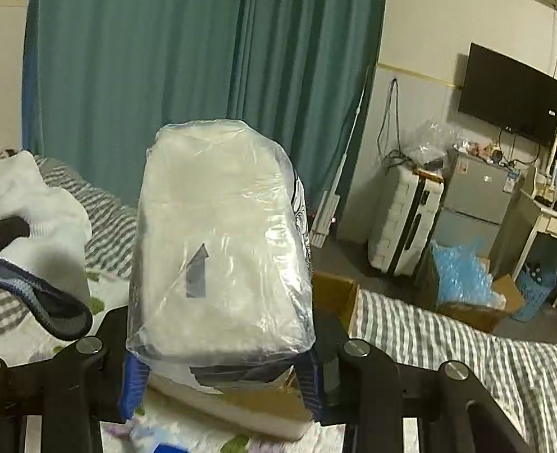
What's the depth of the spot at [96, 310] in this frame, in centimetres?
44 centimeters.
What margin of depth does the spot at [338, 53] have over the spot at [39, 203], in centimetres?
183 centimeters.
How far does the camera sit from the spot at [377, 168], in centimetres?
214 centimeters.
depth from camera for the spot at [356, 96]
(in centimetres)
210 centimeters.
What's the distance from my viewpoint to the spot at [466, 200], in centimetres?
166 centimeters.
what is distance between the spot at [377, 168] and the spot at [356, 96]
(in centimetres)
48 centimeters.
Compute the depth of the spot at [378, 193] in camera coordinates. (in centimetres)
218 centimeters.
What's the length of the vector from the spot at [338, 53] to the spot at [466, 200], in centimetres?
119 centimeters.
